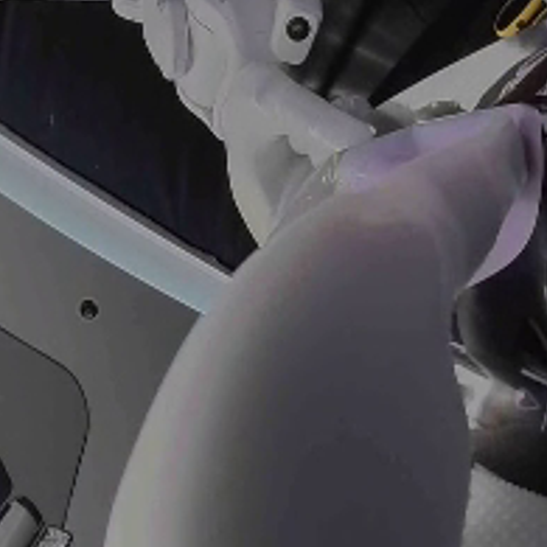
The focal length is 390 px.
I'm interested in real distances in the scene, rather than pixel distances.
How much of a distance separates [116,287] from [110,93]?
644 mm

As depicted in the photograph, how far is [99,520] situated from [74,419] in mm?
305

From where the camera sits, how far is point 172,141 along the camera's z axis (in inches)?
63.15

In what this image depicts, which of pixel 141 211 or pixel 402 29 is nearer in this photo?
pixel 402 29

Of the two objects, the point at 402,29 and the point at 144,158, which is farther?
the point at 144,158

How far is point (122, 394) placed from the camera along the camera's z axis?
1474 millimetres

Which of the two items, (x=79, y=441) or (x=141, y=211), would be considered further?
(x=141, y=211)

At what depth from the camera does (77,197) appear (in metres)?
1.759

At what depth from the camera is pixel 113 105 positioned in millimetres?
1548

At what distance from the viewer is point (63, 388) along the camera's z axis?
1383 millimetres

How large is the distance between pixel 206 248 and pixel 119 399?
742 millimetres

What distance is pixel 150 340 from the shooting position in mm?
1627

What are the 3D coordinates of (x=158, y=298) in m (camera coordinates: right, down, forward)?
(-0.523, 0.087, 1.729)

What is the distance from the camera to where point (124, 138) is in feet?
5.369

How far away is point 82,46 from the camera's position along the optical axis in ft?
4.612

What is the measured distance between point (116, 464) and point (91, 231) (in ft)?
2.717

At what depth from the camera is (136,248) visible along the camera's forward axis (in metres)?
1.784

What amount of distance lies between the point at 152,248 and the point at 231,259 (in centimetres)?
38.7

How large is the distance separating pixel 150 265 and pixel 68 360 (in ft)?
1.686

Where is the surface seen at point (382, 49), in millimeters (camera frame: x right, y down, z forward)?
(351, -637, 1212)

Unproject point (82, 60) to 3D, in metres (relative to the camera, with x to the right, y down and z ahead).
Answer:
(-0.821, -0.679, 1.446)
